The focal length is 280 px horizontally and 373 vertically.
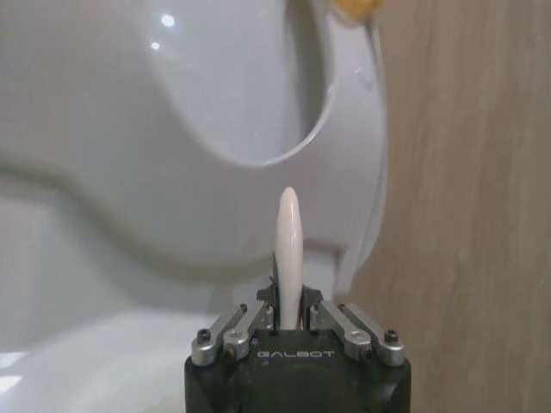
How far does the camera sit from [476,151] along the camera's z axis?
0.448 metres

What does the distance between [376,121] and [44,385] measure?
341 mm

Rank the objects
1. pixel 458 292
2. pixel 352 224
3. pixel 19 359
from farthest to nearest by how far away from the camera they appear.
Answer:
pixel 458 292 > pixel 352 224 > pixel 19 359

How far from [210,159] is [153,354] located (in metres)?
0.111

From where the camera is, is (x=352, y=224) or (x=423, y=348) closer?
(x=352, y=224)

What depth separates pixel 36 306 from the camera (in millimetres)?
159

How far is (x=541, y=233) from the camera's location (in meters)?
0.377

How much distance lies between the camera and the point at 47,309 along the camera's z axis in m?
0.163

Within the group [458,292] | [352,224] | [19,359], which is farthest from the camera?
[458,292]

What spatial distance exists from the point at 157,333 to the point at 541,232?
483 millimetres

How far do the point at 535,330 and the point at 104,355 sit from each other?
496 mm

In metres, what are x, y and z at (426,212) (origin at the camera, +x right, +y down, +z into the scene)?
(0.269, 0.003, 0.497)

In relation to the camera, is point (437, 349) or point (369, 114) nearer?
point (369, 114)

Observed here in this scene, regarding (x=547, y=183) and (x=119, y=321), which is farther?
(x=547, y=183)

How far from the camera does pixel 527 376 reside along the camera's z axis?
36.9 cm

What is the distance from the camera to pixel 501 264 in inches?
15.93

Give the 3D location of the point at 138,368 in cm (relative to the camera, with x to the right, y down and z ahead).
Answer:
(-8.8, 7.6, 17.8)

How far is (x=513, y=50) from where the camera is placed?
1.643ft

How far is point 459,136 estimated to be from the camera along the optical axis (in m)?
0.471

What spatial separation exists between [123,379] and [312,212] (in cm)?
18.4

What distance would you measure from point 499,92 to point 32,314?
2.008 ft

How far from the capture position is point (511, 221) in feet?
1.320

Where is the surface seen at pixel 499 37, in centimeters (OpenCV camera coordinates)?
(40.7, -23.6, 50.1)
